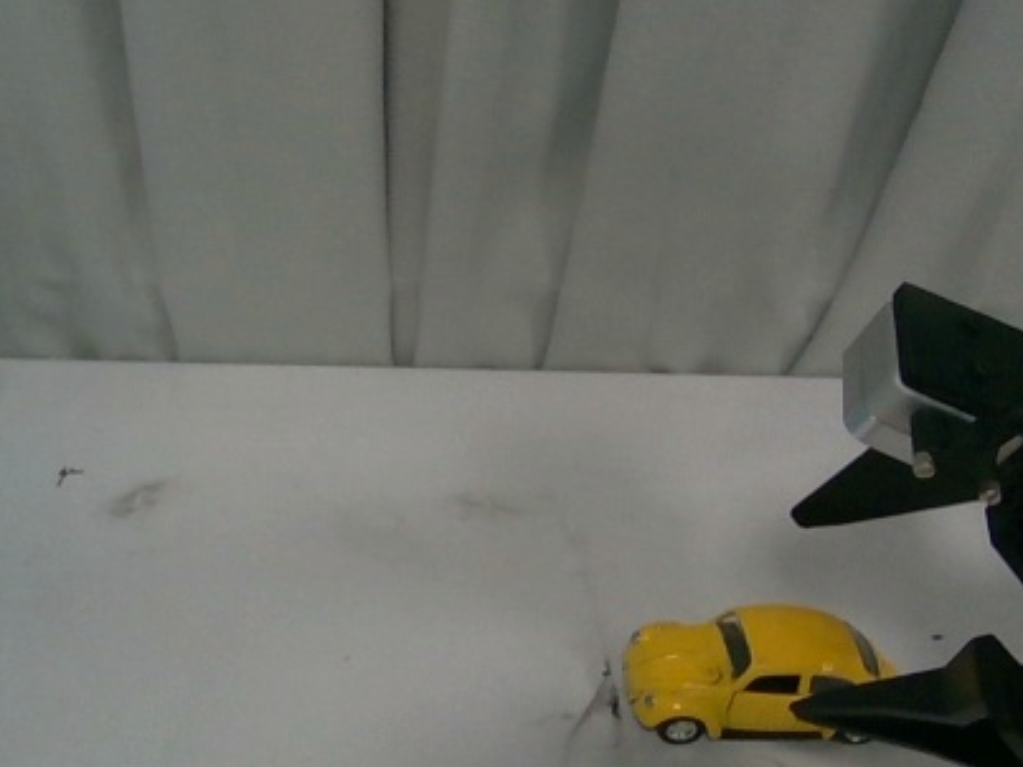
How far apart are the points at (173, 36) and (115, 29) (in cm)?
3.7
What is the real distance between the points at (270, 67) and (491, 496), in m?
0.234
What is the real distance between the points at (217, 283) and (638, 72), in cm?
24.0
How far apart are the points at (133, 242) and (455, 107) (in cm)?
19.0
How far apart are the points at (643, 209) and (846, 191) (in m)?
0.107
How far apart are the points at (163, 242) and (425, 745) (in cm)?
29.7
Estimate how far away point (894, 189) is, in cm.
49.1
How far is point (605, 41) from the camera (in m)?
0.458
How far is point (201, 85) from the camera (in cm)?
47.2
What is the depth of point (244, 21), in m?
0.444
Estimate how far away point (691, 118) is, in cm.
46.8
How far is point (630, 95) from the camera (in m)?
0.463
